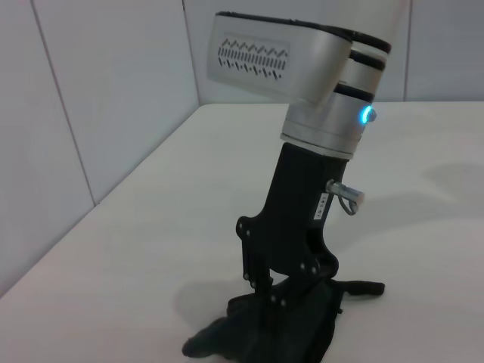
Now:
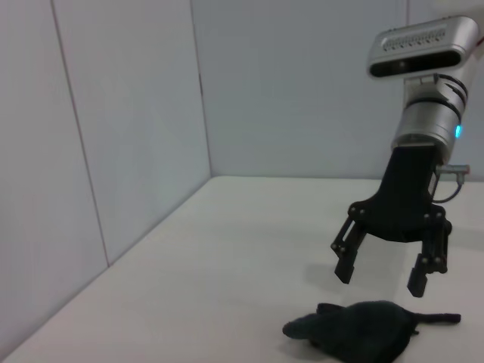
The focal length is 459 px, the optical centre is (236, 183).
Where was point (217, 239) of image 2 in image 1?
[210, 172]
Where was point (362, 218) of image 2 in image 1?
moved
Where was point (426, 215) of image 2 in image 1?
moved
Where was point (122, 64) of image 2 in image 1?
out of view
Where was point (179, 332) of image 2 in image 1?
[176, 273]
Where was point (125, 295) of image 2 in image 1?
[114, 235]
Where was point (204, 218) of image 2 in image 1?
[194, 150]
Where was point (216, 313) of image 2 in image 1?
[214, 251]
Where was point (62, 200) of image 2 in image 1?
[35, 135]
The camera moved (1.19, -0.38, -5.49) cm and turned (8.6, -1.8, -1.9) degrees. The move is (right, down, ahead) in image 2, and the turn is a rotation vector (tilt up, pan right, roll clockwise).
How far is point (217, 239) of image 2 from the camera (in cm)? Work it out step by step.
Same point in image 1: (210, 172)
Lens distortion: small
Corrected for the turn = (210, 172) rotated by (-8.6, 1.8, 1.9) degrees = (224, 241)
Shift in x = 224 - 217 = 7 px, too small to triangulate
Estimated depth ≈ 72.3 cm
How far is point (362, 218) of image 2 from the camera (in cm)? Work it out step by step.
Same point in image 1: it moved, so can't triangulate
Estimated depth ≈ 45.3 cm
